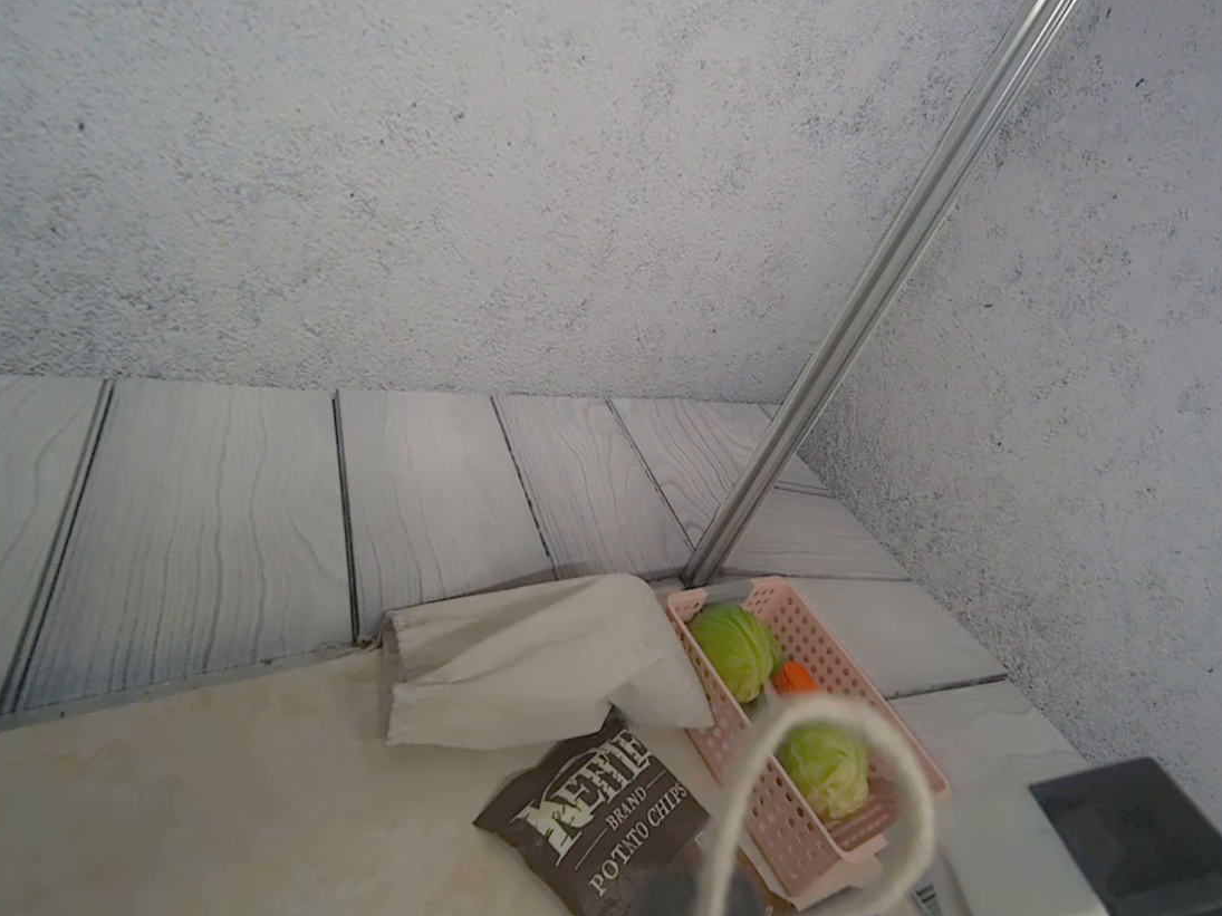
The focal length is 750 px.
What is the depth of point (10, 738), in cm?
46.2
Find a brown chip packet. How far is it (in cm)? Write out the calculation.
Pixel: (593, 813)
Endpoints: (544, 881), (660, 762)
Size in the image = √((660 − 544)² + (881 − 762)²) = 166 px
Actual size ≈ 14.1 cm
Depth = focal length × actual size ÷ size in the image = 750 × 14.1 ÷ 166 = 63.7 cm
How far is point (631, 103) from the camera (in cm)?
52.9
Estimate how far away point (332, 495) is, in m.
0.564
